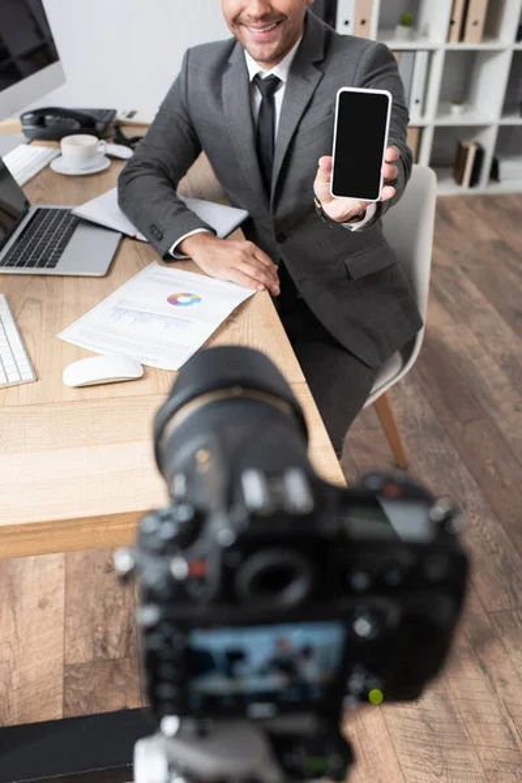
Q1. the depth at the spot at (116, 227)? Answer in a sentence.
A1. The distance from the camera to the spot at (116, 227) is 1.85 meters.

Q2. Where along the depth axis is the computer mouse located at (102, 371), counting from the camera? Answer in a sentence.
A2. From where the picture was taken, the computer mouse located at (102, 371) is about 1.46 meters away.

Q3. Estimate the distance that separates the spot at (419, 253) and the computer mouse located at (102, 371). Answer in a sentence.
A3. Measured in 3D, the distance from the spot at (419, 253) to the computer mouse located at (102, 371) is 0.74 meters.

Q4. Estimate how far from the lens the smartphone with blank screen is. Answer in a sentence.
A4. The smartphone with blank screen lies at roughly 1.58 meters from the camera.

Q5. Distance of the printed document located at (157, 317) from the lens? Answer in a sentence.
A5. From the viewpoint of this photo, the printed document located at (157, 317) is 1.60 meters away.

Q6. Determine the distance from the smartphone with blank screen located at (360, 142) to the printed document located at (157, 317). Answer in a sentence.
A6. The Euclidean distance from the smartphone with blank screen located at (360, 142) to the printed document located at (157, 317) measures 0.38 meters.

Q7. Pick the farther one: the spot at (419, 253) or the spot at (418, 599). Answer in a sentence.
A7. Between the spot at (419, 253) and the spot at (418, 599), the object deeper in the scene is the spot at (419, 253).

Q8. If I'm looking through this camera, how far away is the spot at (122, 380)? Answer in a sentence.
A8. The range from the camera to the spot at (122, 380) is 1.47 meters.

